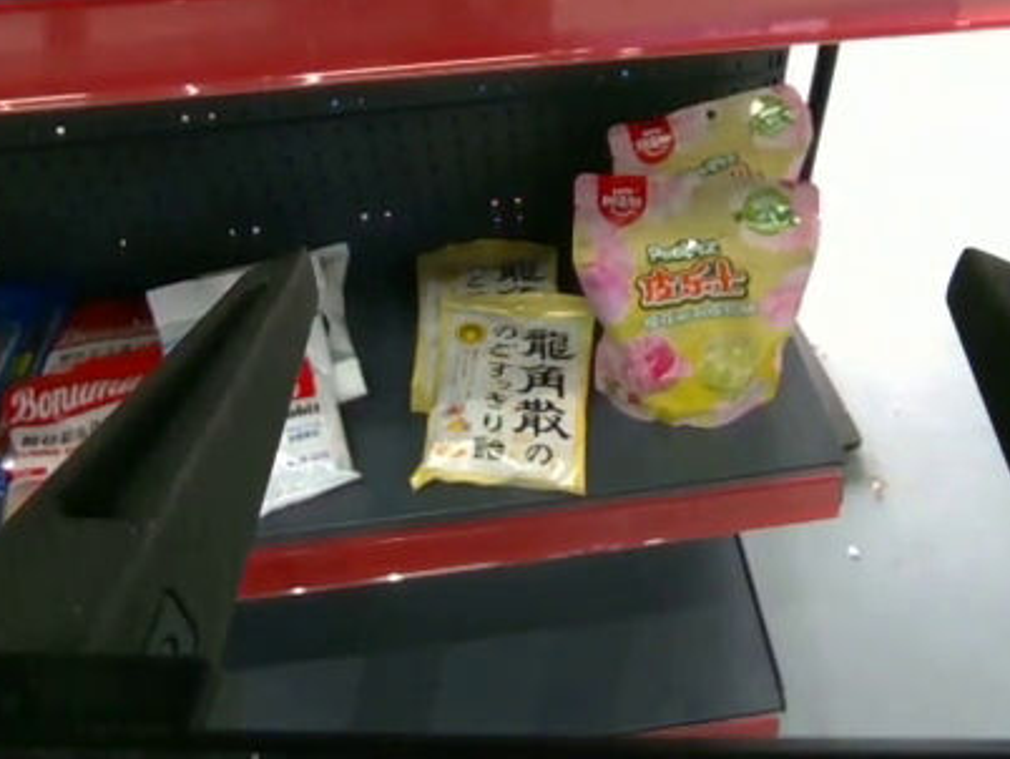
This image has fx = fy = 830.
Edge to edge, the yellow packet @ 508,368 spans 121 millimetres.
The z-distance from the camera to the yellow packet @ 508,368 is 691 millimetres.
